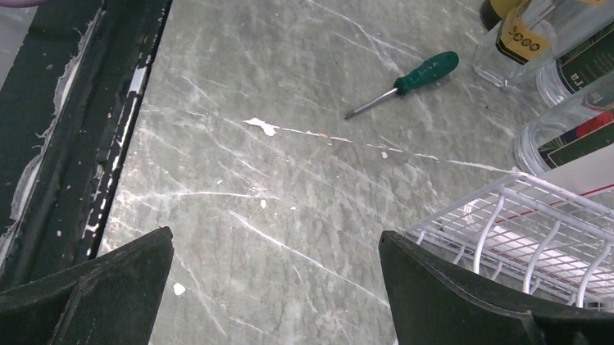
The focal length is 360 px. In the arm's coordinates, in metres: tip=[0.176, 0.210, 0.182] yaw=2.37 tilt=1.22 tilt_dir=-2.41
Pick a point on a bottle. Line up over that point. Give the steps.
Bottle: pixel (545, 24)
Spot straight below the gripper: (245, 282)
Gap right in the image ≈ 0.285 m
Gap up in the image ≈ 0.249 m
Image right, in the arm's axes = (cos(yaw), sin(yaw)) = (cos(2.37), sin(2.37)) = (-0.717, 0.697)
Image up, in the arm's axes = (-sin(yaw), cos(yaw)) = (-0.697, -0.717)
Move = gap right · image right + gap up · image up = 0.285 · (-0.717, 0.697) + 0.249 · (-0.697, -0.717) = (-0.378, 0.020) m
Goal = tip + move = (0.176, 0.210) + (-0.378, 0.020) = (-0.202, 0.230) m
Length of the move = √((-0.378)² + 0.020²) = 0.379 m
Lined up before moving (within 0.02 m)? 0.379 ≥ 0.02, so no
